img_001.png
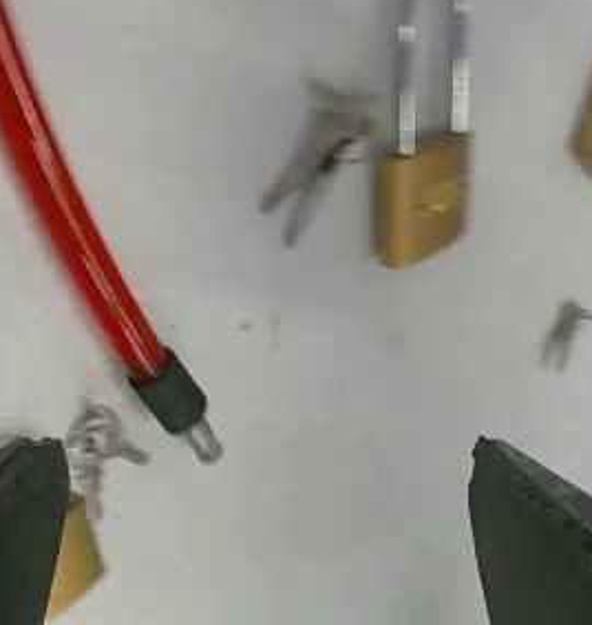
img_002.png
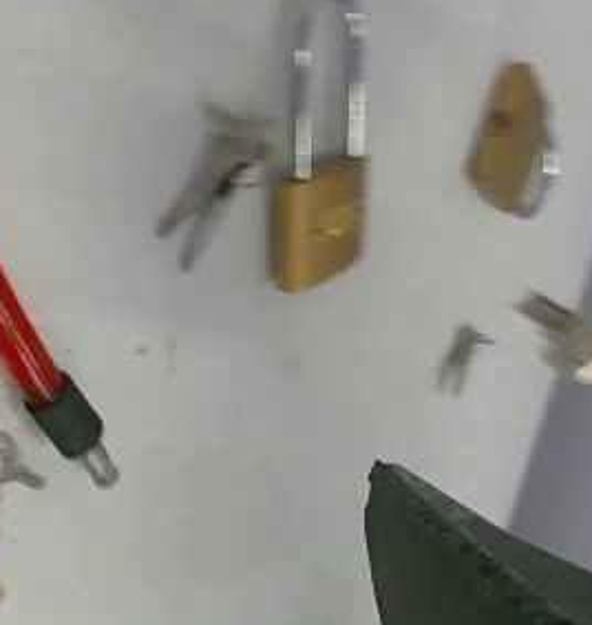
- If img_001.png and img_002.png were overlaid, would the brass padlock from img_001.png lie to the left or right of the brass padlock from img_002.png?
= right
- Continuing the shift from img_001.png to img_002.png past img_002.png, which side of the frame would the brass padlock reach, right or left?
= left
